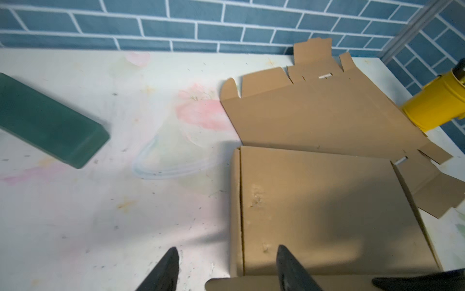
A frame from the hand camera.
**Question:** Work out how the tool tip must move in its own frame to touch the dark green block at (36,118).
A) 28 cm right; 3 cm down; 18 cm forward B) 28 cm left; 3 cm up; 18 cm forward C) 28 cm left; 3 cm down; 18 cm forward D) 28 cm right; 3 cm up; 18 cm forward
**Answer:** B

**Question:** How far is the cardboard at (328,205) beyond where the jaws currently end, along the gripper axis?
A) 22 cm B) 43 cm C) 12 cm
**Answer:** C

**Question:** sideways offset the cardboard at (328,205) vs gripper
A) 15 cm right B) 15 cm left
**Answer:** A

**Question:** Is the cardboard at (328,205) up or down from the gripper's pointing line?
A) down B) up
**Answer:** A

